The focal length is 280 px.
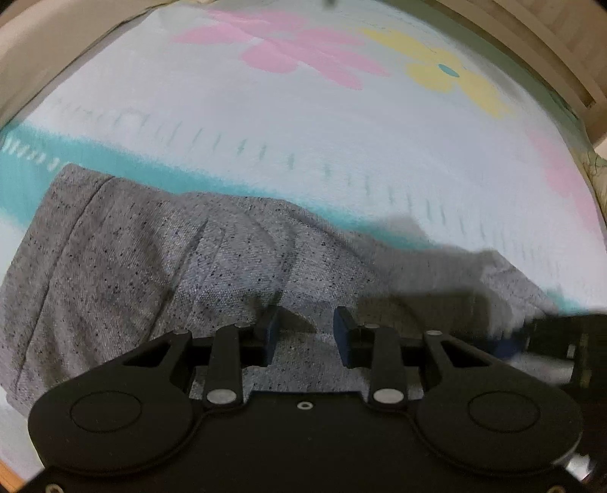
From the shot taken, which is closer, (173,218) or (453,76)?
(173,218)

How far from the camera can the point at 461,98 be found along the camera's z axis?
390 millimetres

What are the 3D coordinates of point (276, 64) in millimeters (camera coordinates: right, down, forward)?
(-41, -224, 275)

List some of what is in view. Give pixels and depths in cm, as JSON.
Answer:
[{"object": "grey pants", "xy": [159, 266], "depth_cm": 14.6}, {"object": "floral blanket", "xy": [342, 152], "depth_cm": 24.6}]

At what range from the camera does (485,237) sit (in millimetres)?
267

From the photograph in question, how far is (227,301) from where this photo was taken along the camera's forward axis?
0.486 feet

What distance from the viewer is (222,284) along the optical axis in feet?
0.50

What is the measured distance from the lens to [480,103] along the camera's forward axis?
16.40 inches

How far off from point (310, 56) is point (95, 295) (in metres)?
0.35

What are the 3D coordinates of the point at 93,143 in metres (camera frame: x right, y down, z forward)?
(-0.193, -0.096, 0.177)

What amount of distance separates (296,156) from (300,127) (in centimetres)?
3.8

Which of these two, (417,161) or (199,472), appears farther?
(417,161)

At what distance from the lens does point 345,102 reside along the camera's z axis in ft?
0.91

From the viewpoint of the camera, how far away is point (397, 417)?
2.09 inches

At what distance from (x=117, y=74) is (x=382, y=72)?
352 millimetres

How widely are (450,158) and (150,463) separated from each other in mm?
367

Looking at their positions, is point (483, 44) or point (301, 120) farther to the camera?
point (483, 44)

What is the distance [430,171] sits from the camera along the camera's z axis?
276 millimetres
